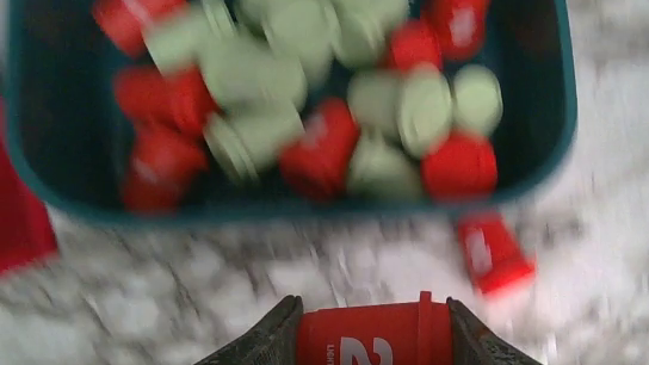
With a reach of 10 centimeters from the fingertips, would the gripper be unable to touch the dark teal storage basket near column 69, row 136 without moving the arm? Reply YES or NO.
YES
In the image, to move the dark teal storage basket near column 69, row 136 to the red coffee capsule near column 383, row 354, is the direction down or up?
down
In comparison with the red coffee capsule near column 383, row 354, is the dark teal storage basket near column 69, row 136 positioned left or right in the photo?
left
